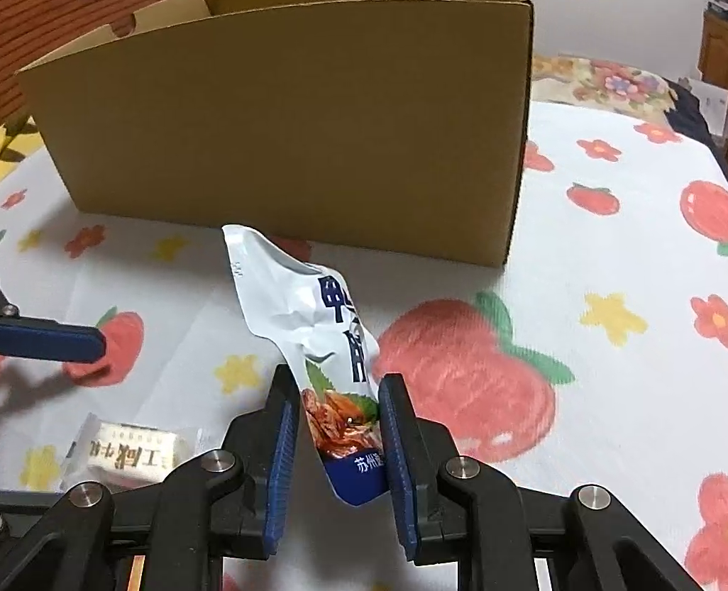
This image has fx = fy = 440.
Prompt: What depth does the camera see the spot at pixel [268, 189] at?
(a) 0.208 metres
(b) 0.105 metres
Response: a

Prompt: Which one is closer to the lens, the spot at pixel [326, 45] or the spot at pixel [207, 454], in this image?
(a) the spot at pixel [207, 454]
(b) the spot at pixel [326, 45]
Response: a

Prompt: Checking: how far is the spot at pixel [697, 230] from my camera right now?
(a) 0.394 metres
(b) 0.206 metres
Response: b

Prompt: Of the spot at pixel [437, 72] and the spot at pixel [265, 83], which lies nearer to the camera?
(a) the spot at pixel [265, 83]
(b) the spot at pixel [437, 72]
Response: b

